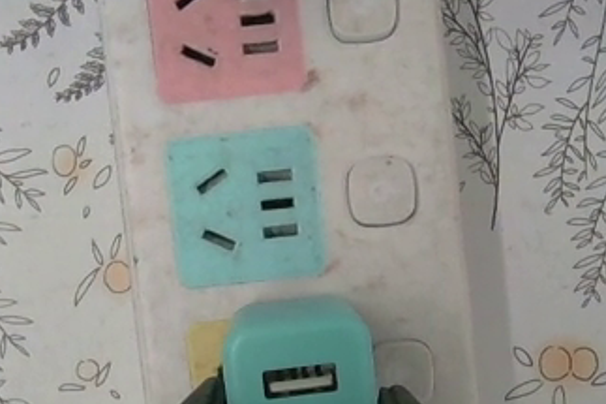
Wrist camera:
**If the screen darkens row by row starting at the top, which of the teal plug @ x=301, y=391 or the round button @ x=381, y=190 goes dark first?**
the round button

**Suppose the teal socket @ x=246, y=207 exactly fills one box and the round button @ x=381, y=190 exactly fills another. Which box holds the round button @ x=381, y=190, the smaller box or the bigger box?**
the smaller box

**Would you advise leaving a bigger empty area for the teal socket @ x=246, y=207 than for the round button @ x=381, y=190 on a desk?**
yes

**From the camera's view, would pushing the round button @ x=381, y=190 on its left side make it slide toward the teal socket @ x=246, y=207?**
no

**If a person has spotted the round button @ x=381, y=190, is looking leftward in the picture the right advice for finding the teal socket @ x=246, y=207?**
yes

